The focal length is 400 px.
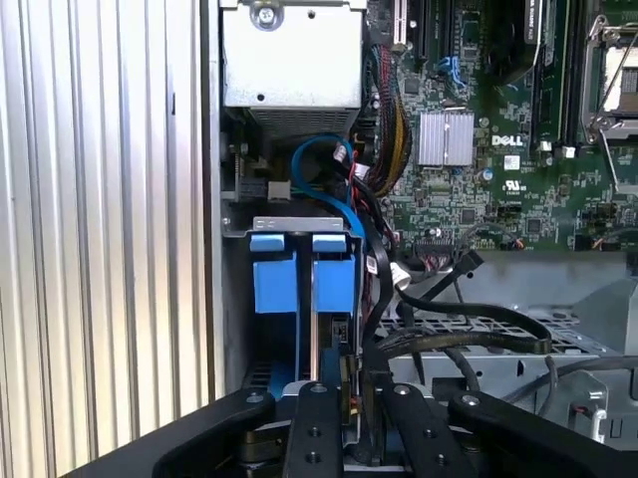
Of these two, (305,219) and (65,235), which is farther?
(65,235)

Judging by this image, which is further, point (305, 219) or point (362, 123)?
point (362, 123)

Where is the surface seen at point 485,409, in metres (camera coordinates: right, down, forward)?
(0.043, 0.043, 0.102)

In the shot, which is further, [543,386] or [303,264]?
[543,386]

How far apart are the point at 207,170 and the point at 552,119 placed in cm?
26.7

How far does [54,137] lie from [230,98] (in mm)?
246

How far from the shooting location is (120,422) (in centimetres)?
36.1

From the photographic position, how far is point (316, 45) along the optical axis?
175mm

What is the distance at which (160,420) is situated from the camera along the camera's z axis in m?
0.363

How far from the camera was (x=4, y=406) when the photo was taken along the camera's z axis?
1.169ft

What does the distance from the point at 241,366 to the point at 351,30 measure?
205 mm

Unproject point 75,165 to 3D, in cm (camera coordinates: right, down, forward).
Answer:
(-21.1, -6.7, 33.7)

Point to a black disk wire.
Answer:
(372, 329)

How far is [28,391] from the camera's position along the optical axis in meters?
0.355

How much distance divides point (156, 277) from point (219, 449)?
0.926 ft

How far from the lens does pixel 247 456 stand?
0.101 metres

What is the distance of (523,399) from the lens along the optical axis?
257 mm

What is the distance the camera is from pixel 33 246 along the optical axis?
1.125 feet
